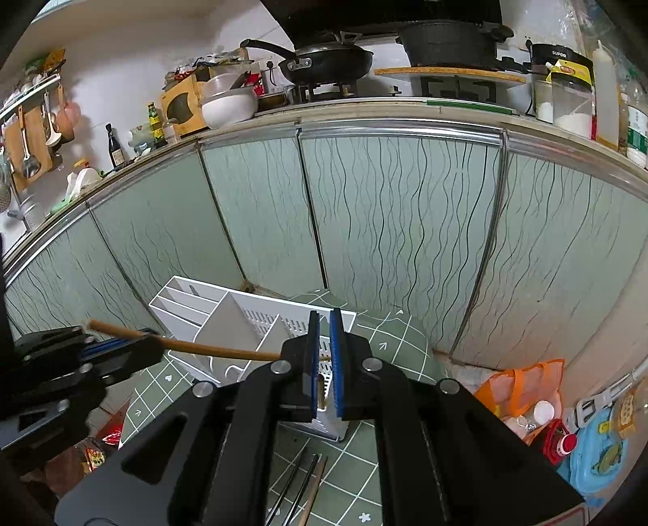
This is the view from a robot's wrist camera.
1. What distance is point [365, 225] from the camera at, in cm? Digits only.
59.1
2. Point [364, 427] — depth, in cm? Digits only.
27.1
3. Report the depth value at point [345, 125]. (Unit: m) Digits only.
0.464
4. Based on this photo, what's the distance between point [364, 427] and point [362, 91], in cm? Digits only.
110.3
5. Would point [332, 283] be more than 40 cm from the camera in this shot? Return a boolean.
True
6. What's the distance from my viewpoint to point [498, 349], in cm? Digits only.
54.4
